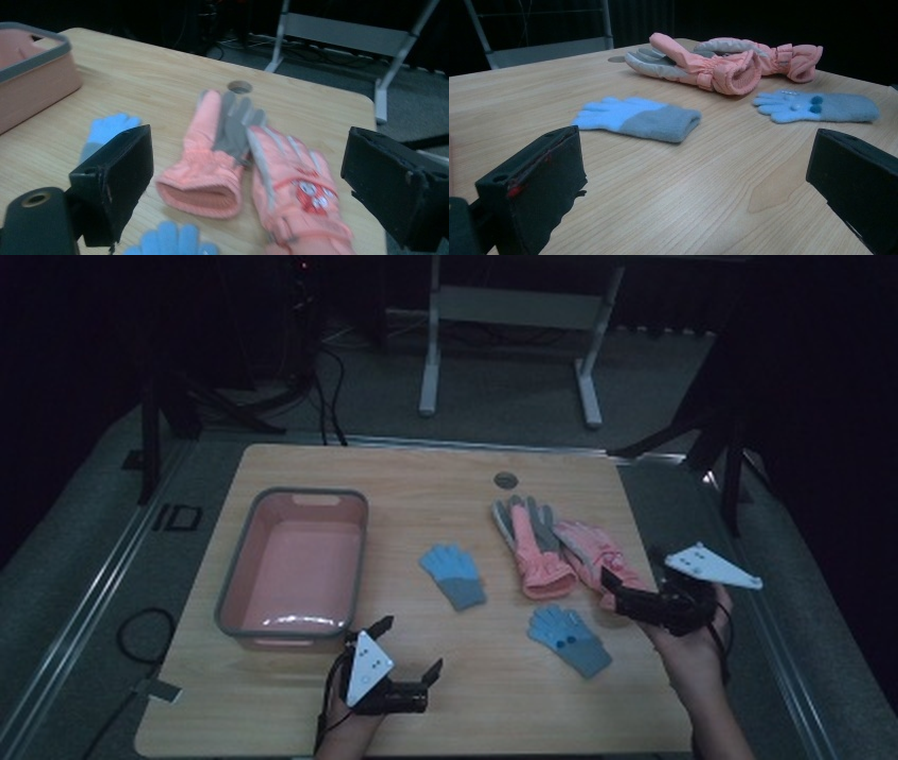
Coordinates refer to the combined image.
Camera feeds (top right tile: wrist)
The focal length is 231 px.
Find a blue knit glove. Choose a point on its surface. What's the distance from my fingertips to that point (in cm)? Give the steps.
Where the fingertips would meet: at (693, 143), depth ≈ 11.4 cm
Blue knit glove: at (640, 120), depth ≈ 24.0 cm
Forward = object depth - fingertip depth = 24.0 - 11.4 = 12.6 cm
Right of the fingertips ≈ -4.4 cm
Down from the fingertips ≈ -1.5 cm
Distance = √(forward² + right² + down²) = √(12.6² + (-4.4)² + (-1.5)²) = 13.4 cm
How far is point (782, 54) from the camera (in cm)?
35.7
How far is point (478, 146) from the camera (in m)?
0.22
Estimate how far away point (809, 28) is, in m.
0.62
